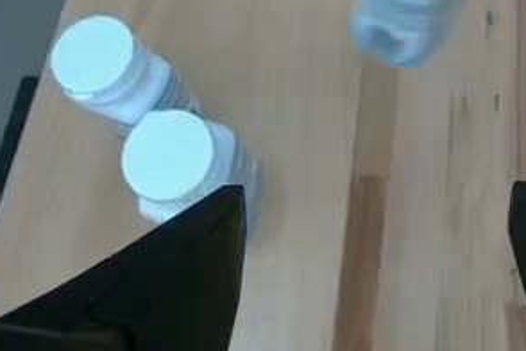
Q: Going by the photo, to move the larger white cap seen at <93, 51> to where the small white bottle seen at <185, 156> is, would you go right or left?
A: right
Q: Answer up or down. In the frame, which way is the larger white cap seen at <93, 51> from the small white bottle?
A: up
Q: Is the larger white cap seen at <93, 51> narrower than a width of 2 cm? Reply YES or NO.
A: NO
